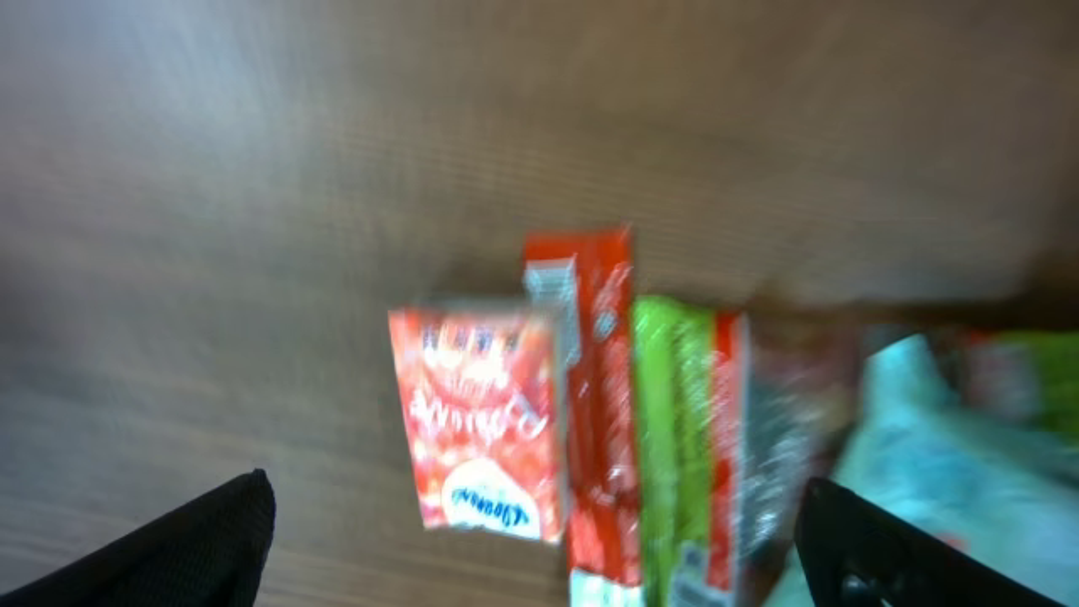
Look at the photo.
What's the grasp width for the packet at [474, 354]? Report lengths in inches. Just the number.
1.8

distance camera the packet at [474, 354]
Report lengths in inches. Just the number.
6.2

